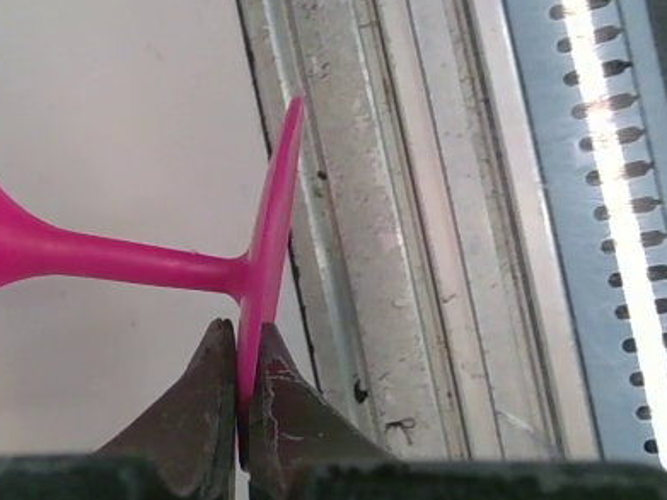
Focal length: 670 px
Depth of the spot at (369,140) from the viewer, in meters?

Approximately 0.242 m.

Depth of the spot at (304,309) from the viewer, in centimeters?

I'd estimate 24.9 cm.

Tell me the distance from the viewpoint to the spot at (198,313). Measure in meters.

I'd say 0.258 m.

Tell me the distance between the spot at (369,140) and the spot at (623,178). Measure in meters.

Around 0.083 m, point to point.

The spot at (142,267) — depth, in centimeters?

Around 13.3 cm.

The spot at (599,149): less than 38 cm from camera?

Yes.

